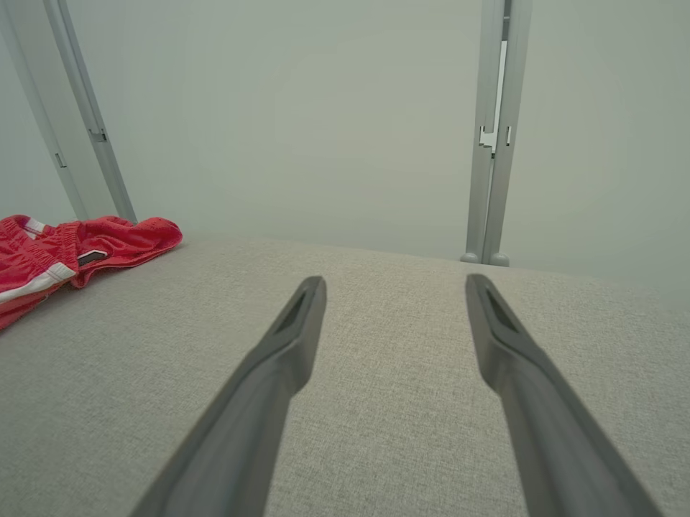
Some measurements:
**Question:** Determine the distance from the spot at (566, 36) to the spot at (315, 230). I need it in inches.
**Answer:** Approximately 21.9 inches.

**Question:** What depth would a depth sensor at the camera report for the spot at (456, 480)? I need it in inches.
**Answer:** Approximately 7.4 inches.

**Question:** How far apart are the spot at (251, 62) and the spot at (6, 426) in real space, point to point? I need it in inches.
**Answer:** Approximately 24.8 inches.

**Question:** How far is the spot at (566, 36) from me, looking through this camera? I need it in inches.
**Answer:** Approximately 18.8 inches.

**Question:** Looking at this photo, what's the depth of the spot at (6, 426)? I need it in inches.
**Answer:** Approximately 10.2 inches.

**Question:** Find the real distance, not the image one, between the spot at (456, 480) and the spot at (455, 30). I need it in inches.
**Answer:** Approximately 23.4 inches.

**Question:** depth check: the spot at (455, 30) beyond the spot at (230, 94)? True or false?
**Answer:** False.

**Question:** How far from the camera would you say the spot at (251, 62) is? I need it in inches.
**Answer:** Approximately 26.1 inches.

